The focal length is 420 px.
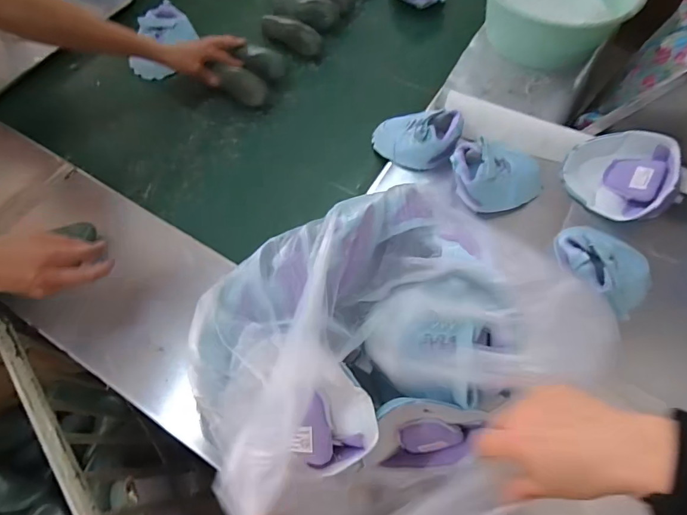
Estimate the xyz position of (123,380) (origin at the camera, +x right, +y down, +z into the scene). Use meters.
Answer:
(-0.311, 0.174, 0.595)

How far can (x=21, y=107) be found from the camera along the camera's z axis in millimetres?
847

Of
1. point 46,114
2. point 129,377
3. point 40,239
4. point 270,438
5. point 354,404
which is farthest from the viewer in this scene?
point 46,114

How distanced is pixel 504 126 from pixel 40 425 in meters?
0.858

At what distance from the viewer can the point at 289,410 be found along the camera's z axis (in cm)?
37.6

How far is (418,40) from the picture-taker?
3.149 feet

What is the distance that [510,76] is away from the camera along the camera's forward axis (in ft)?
2.859

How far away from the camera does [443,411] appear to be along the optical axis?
0.454 m

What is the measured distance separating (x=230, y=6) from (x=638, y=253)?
105.1 cm

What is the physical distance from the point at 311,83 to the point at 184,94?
269 mm

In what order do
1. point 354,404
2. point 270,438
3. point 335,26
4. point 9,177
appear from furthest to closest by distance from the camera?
point 335,26, point 9,177, point 354,404, point 270,438

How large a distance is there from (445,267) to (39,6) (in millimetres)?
746

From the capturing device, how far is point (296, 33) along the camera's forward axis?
2.940 feet

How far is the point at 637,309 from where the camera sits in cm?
64.2

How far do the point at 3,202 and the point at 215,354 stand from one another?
23.25 inches

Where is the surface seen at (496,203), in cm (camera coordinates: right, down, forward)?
(25.2, -8.9, 68.7)

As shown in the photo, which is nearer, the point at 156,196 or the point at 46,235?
the point at 46,235

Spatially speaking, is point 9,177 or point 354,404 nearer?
point 354,404

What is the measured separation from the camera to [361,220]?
0.466m

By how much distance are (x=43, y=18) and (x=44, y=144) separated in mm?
229

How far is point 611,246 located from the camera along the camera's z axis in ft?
2.080

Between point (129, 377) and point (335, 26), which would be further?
point (335, 26)

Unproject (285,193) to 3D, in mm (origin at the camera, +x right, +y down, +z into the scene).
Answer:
(-106, -117, 765)
